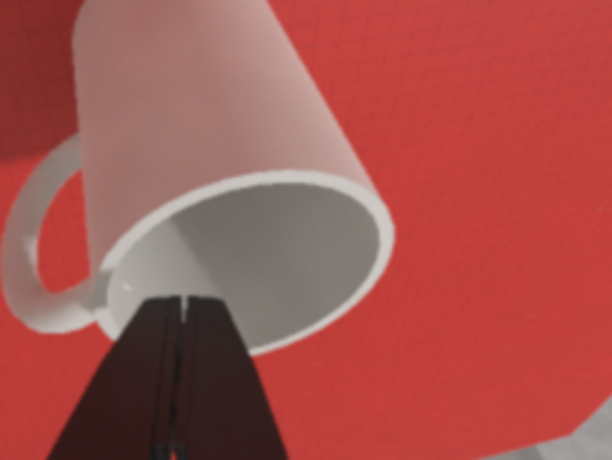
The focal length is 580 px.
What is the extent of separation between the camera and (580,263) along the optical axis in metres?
0.407

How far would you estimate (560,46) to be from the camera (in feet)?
0.807

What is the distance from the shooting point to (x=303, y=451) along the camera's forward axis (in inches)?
20.63

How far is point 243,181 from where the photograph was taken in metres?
0.104

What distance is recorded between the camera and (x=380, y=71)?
0.224 meters

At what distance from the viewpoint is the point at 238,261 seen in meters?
0.169

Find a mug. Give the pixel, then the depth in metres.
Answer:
[191,136], 0.110 metres

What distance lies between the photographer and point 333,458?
562mm

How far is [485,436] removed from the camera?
0.645m
